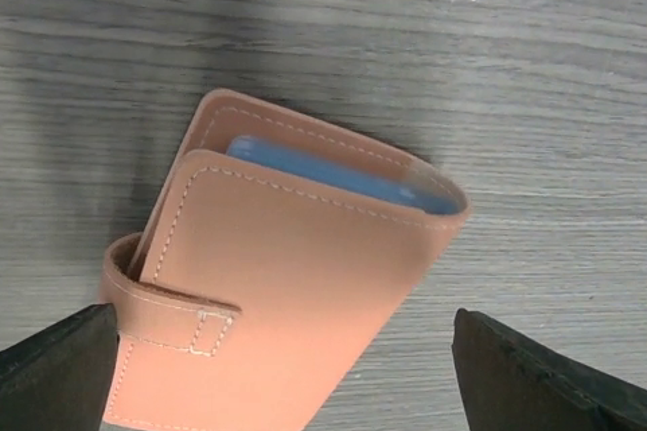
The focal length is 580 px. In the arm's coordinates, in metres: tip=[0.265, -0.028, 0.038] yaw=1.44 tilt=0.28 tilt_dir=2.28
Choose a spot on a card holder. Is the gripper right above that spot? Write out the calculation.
Card holder: at (262, 278)
Going straight down, the gripper lands at: (280, 314)
Gap right in the image ~ -0.004 m
Gap up in the image ~ 0.015 m
Image right, in the arm's axes = (cos(yaw), sin(yaw)) = (cos(1.44), sin(1.44)) = (0.130, 0.991)
Image up, in the arm's axes = (-sin(yaw), cos(yaw)) = (-0.991, 0.130)
Move = gap right * image right + gap up * image up = -0.004 * (0.130, 0.991) + 0.015 * (-0.991, 0.130) = (-0.015, -0.002) m
Target = tip + move = (0.265, -0.028) + (-0.015, -0.002) = (0.250, -0.030) m
Length of the move = sqrt((-0.015)**2 + (-0.002)**2) = 0.015 m
Lined up (within 0.02 m)? 0.015 < 0.02, so yes
